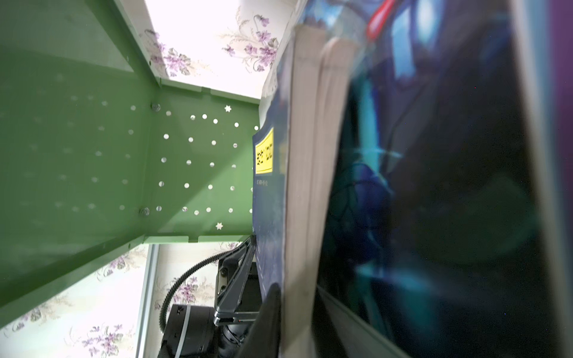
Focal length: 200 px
Quick one: fingertip distance to the shelved navy book seen at (460, 300)?
Answer:
6.9 cm
